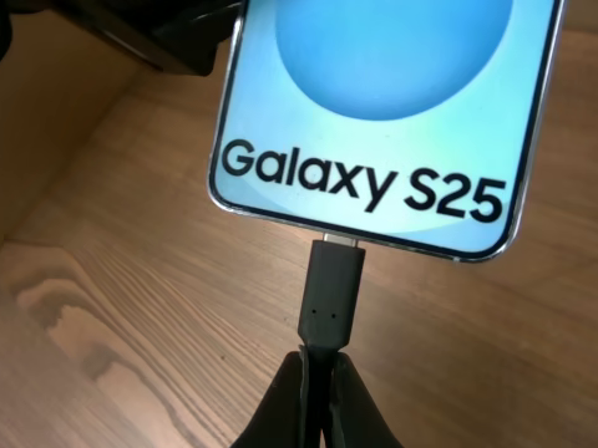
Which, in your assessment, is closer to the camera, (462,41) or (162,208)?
(462,41)

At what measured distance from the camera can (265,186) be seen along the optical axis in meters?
0.10

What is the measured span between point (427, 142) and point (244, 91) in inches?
1.79

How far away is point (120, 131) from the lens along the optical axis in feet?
2.31

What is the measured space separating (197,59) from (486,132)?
9.9 centimetres

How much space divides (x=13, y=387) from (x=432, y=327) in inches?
21.57

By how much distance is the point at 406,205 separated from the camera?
0.09 metres

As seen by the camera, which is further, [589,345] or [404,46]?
[589,345]

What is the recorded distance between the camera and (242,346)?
457 millimetres

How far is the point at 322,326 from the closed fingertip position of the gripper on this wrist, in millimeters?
10

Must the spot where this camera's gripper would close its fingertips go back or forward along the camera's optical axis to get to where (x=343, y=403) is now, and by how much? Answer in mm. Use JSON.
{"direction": "back", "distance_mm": 27}

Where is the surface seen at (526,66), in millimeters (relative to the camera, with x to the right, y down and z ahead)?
(46, -32, 79)

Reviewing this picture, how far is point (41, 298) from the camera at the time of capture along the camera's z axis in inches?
23.73

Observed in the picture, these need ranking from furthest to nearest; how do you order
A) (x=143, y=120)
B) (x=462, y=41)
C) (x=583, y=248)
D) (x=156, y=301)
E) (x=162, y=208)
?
1. (x=143, y=120)
2. (x=162, y=208)
3. (x=156, y=301)
4. (x=583, y=248)
5. (x=462, y=41)

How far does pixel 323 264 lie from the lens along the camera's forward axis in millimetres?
97

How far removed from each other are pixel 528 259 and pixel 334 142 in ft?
1.22

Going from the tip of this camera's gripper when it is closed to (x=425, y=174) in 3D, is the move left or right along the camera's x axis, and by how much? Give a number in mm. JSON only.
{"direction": "right", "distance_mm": 22}

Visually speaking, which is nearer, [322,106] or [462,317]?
[322,106]

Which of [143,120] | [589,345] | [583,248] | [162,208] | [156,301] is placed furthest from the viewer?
[143,120]

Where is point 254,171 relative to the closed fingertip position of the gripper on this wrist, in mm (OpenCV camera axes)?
(-15, -47, 3)

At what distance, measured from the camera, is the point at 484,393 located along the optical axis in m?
0.35

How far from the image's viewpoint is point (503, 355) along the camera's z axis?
360 millimetres

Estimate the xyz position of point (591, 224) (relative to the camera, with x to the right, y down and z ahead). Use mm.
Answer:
(286, 1, 378)

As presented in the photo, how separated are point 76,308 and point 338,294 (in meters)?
0.58

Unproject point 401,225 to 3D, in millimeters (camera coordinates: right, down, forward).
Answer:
(22, 0, 85)

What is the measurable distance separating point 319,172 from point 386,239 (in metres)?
0.02

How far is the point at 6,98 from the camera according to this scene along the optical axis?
60.1cm
